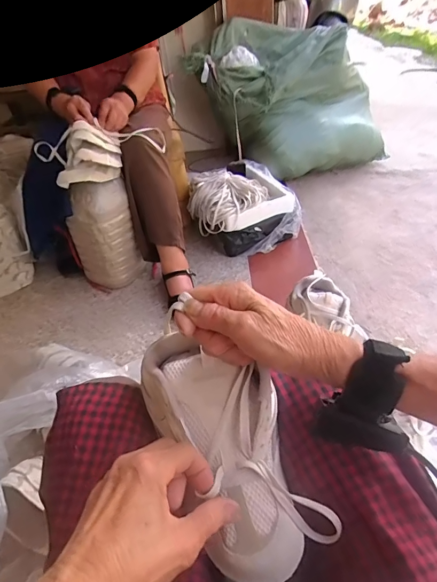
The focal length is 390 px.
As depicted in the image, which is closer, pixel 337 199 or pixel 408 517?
pixel 408 517

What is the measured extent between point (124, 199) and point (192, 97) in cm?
77.5

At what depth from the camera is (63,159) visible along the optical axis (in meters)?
1.02

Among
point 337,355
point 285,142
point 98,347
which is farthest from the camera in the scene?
point 285,142

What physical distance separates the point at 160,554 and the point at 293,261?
1.14m

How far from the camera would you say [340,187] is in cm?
160.2

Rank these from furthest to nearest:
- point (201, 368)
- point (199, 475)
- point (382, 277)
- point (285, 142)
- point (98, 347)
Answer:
point (285, 142) → point (382, 277) → point (98, 347) → point (201, 368) → point (199, 475)

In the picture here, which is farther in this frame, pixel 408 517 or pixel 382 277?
pixel 382 277

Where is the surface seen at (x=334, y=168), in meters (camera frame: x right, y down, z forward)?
(0.496, -0.523, 1.654)

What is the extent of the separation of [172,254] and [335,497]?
0.88m

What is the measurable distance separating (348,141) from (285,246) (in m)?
0.64

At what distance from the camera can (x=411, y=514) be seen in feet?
1.01

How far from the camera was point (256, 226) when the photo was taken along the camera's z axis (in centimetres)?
124.4

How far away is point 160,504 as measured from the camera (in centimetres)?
26.2

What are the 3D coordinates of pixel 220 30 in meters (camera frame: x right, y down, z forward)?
(0.009, -1.023, 1.523)

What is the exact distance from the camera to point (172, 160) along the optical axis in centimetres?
131.1

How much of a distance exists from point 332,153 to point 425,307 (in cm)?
79.2

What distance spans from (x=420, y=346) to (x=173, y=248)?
719mm

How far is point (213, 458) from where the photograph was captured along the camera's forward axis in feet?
1.08

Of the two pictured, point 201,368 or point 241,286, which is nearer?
point 241,286

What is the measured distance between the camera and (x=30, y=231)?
1.14 meters

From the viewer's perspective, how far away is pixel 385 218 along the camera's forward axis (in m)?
1.46

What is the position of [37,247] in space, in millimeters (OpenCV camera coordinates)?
(-542, -130, 1159)
